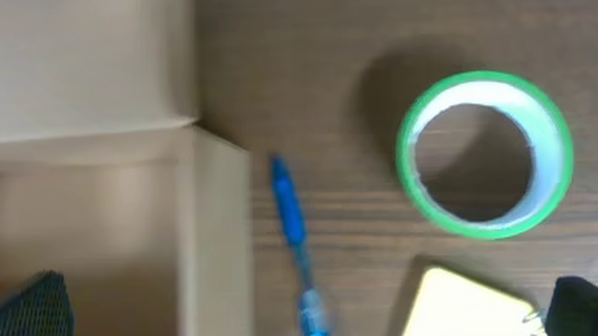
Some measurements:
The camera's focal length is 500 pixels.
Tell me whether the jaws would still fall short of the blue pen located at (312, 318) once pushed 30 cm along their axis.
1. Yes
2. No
2
